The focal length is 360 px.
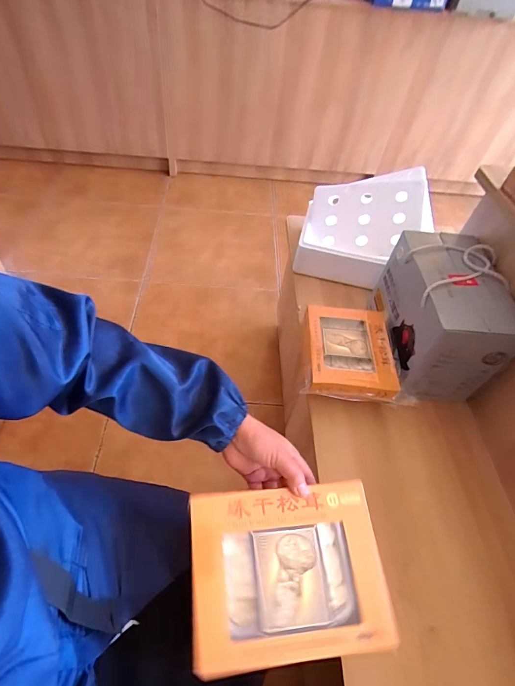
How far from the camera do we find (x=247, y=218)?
1.792m

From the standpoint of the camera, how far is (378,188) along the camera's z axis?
938 mm

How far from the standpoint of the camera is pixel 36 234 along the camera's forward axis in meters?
1.574

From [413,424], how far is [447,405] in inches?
3.27

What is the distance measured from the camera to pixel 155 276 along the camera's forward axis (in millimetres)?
1510

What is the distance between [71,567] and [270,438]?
0.773ft

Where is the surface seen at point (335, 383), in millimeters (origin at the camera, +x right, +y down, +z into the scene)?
(138, 76, 655)

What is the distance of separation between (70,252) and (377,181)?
1.267 meters

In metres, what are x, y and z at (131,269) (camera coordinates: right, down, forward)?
(-0.539, -0.305, 1.522)

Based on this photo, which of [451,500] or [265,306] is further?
[265,306]

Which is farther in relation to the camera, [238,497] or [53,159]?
[53,159]

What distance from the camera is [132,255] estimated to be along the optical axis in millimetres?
1578

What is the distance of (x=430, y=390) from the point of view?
0.707 meters

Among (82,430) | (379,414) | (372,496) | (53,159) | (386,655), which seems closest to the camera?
(386,655)

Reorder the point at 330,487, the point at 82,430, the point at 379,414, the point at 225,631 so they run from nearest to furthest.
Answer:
1. the point at 225,631
2. the point at 330,487
3. the point at 379,414
4. the point at 82,430

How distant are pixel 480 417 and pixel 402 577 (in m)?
0.350

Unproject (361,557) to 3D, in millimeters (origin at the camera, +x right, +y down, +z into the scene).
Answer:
(111, 232, 372)

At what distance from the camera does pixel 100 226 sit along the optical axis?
168.6 centimetres

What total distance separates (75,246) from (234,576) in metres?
1.593

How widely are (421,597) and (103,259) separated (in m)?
1.552

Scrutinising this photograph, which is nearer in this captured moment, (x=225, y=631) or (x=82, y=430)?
(x=225, y=631)

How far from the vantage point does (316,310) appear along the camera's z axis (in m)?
0.752

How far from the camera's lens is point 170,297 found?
1447 mm
